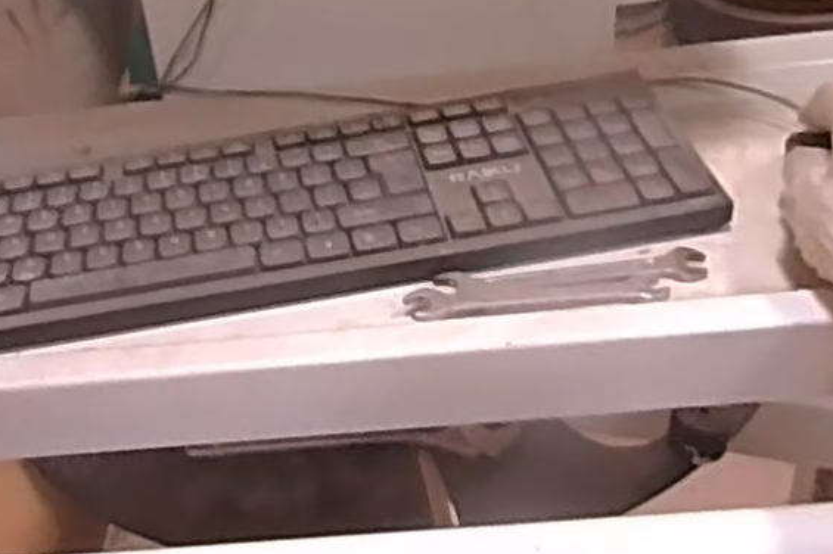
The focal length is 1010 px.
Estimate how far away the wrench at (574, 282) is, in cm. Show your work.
Edge pixels: (402, 309), (709, 268)
Physical span parallel to the image plane: about 15.1 cm
Span in pixels = sqrt((709 - 402)^2 + (309 - 268)^2) = 310 px
Depth = focal length * physical span / span in pixels = 1010 * 15.1 / 310 = 49.2 cm
